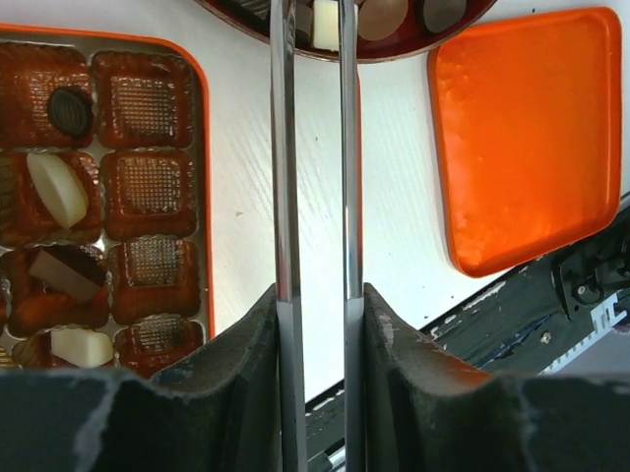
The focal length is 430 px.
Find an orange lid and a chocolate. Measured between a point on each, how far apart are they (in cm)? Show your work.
Orange lid: at (525, 74), depth ~ 32.7 cm
Chocolate: at (64, 265), depth ~ 20.8 cm
Offset across the image ~ 31.5 cm
Depth offset = 32.7 - 20.8 = 11.9 cm
Straight-line distance = sqrt(offset across the image**2 + depth offset**2) = sqrt(31.5**2 + 11.9**2) = 33.7 cm
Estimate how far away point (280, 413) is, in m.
0.11
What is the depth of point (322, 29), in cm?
24.4
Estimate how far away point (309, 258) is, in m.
0.29
